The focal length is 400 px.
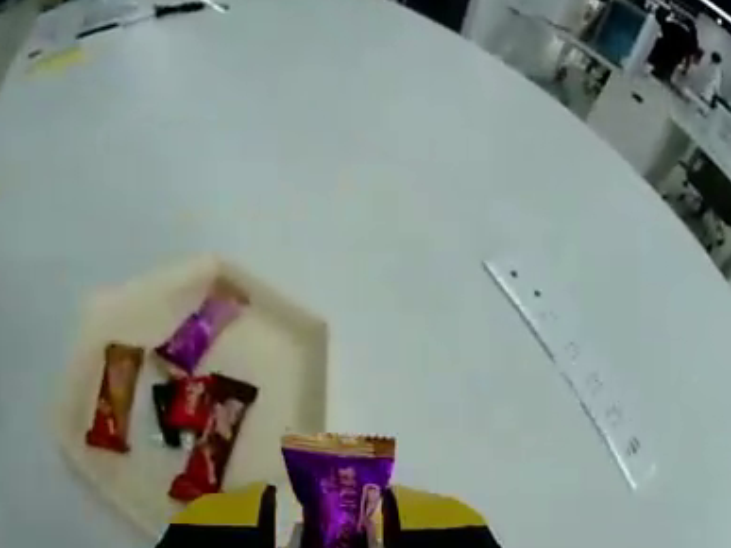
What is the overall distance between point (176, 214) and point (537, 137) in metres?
0.626

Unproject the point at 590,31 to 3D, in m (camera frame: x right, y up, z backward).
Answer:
(1.356, 1.475, -1.791)

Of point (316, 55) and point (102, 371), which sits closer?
point (102, 371)

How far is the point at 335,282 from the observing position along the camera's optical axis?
0.369 meters

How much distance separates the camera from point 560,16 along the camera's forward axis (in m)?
1.848

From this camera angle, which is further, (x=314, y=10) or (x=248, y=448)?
(x=314, y=10)

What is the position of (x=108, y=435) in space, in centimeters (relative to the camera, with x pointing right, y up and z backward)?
(-18.0, -11.1, -22.3)

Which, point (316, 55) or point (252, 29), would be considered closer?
point (316, 55)

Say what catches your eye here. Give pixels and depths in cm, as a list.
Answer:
- purple snack packet (335,524): 9.6 cm
- white table (357,142): 52.2 cm
- tray (282,354): 30.4 cm

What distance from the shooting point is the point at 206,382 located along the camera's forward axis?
26.3 centimetres

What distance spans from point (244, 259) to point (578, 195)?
52.2 centimetres

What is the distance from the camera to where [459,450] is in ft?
0.960

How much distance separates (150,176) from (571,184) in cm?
62.0

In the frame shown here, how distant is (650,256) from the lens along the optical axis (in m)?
0.537

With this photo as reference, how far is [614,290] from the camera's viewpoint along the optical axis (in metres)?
0.457

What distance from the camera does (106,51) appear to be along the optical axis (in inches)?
25.07

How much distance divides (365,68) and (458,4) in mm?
2154

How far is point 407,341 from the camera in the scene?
0.346 metres
